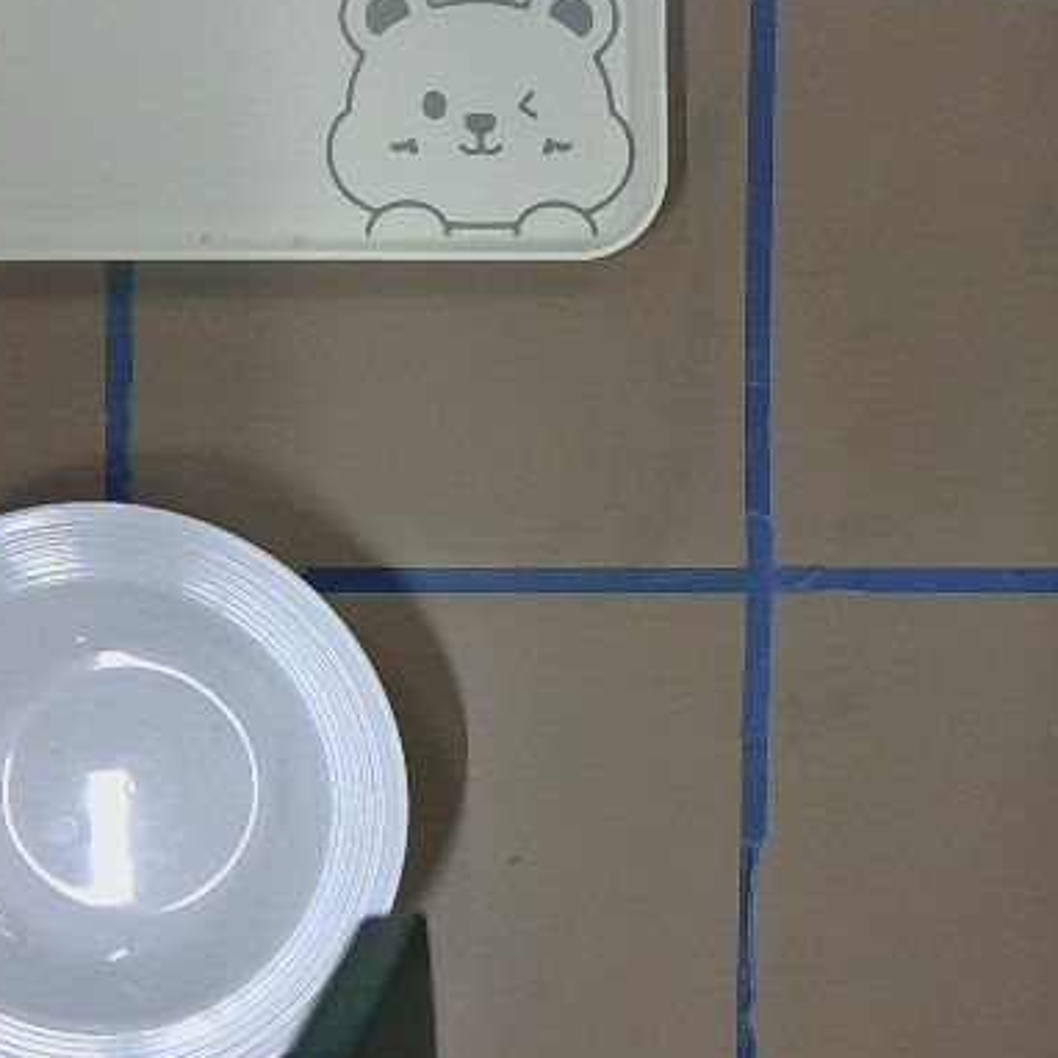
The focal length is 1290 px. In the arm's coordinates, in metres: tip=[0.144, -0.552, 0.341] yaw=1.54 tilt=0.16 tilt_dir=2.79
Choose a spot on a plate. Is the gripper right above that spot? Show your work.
Plate: pixel (92, 807)
Going straight down, the gripper lands at: (712, 655)
Offset right in the image ≈ -0.236 m
Offset up in the image ≈ -0.050 m
Image right, in the arm's axes = (cos(yaw), sin(yaw)) = (cos(1.54), sin(1.54)) = (0.031, 1.000)
Image up, in the arm's axes = (-sin(yaw), cos(yaw)) = (-1.000, 0.031)
Move = offset right × image right + offset up × image up = -0.236 × (0.031, 1.000) + (-0.050) × (-1.000, 0.031) = (0.043, -0.238) m
Goal = tip + move = (0.144, -0.552) + (0.043, -0.238) = (0.187, -0.790) m
Distance to move = √(0.043² + (-0.238)²) = 0.242 m
Lined up (within 0.02 m)? 0.242 ≥ 0.02, so no
